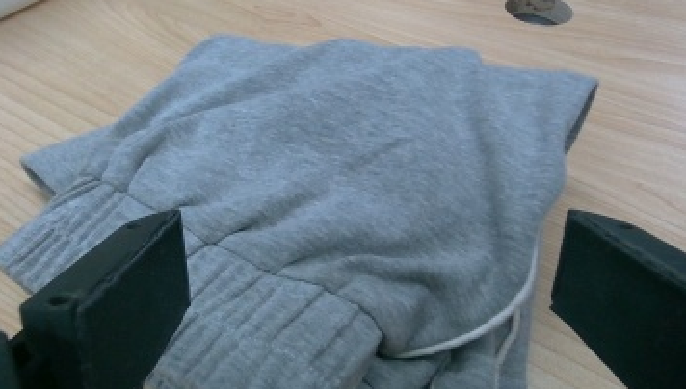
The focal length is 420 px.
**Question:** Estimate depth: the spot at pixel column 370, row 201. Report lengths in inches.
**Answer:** ~6 inches.

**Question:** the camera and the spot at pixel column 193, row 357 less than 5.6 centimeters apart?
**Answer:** Nope.

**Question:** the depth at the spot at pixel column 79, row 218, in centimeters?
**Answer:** ~14 centimeters.

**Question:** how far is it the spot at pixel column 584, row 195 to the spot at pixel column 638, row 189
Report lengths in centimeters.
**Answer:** ~3 centimeters.

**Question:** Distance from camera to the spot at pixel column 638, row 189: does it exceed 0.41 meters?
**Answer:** Nope.

